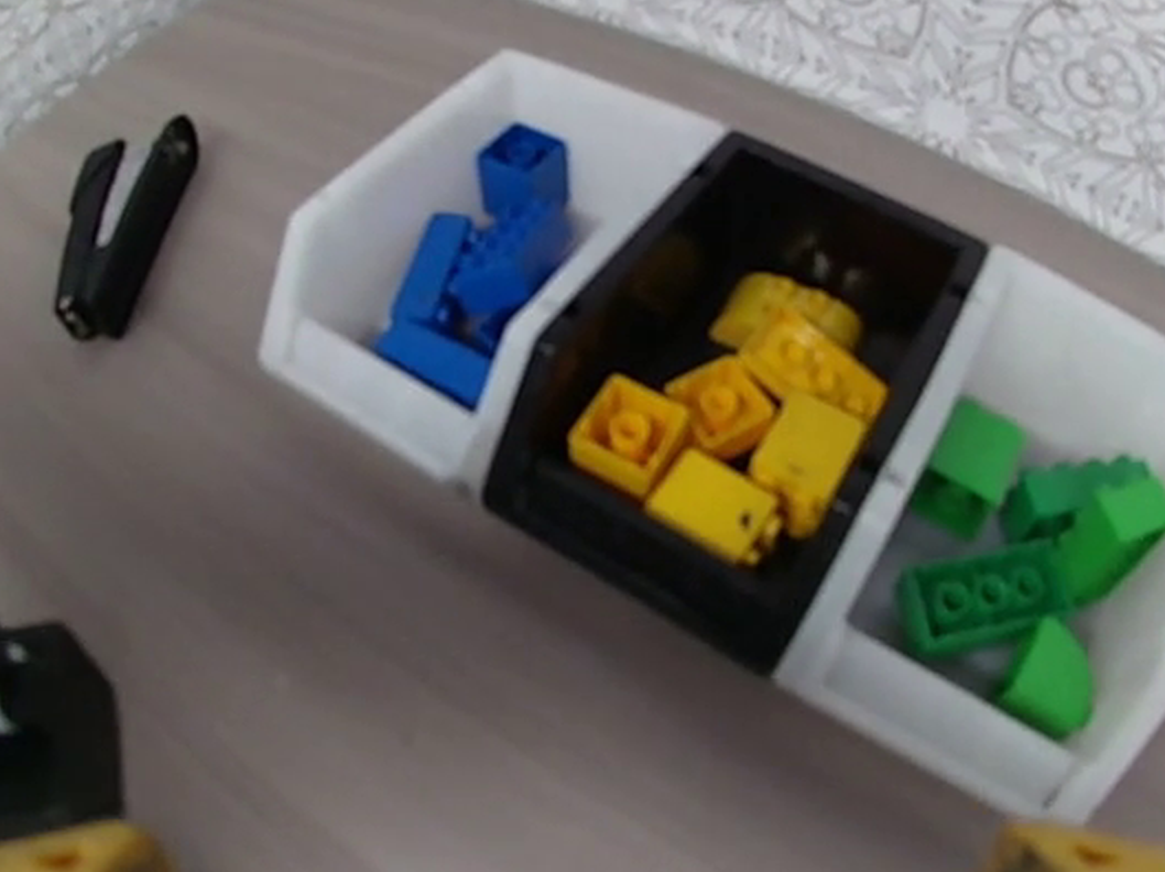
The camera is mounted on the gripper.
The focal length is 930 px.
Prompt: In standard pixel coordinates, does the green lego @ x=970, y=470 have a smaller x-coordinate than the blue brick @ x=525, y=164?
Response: no

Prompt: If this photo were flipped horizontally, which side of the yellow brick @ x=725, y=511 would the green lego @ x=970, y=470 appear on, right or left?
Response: left

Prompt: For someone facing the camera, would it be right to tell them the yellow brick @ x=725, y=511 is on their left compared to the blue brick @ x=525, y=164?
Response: yes

